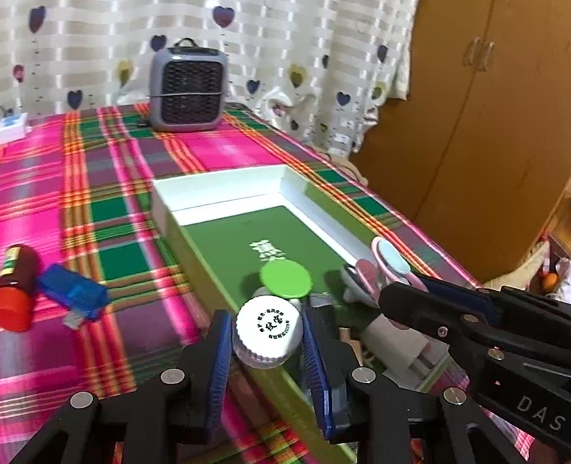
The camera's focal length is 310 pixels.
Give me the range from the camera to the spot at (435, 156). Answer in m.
0.90 m

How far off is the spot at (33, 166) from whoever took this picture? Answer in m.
0.28 m

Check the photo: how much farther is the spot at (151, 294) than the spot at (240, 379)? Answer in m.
0.03 m

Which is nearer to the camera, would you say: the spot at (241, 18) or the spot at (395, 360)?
the spot at (395, 360)

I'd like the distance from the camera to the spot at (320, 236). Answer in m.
0.29 m

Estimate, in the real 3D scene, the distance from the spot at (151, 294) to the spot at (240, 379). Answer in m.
0.09 m

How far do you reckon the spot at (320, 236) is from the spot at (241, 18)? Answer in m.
0.69 m

